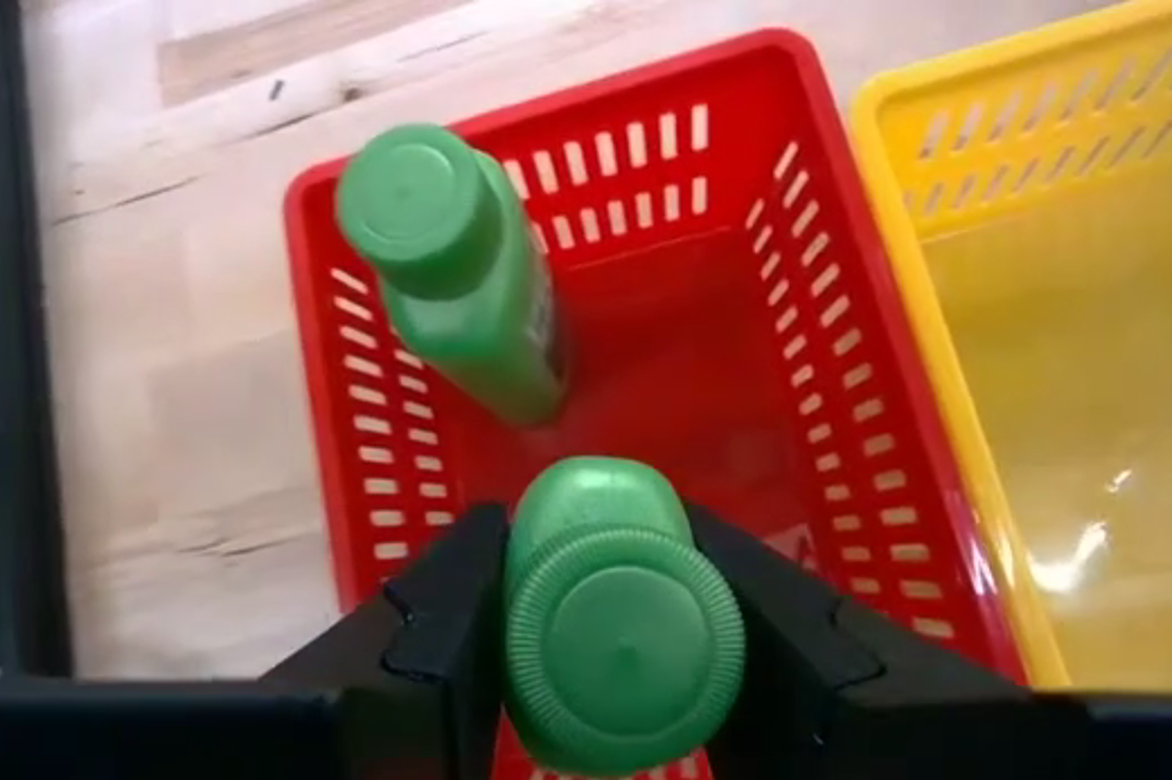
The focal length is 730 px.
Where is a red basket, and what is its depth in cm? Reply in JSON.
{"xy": [747, 375], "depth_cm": 18.7}
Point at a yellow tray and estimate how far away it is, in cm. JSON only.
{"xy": [1042, 143], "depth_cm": 15.8}
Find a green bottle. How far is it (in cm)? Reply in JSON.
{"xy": [427, 201], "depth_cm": 10.2}
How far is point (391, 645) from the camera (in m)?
0.063
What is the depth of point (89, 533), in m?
0.219
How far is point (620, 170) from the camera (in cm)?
16.8
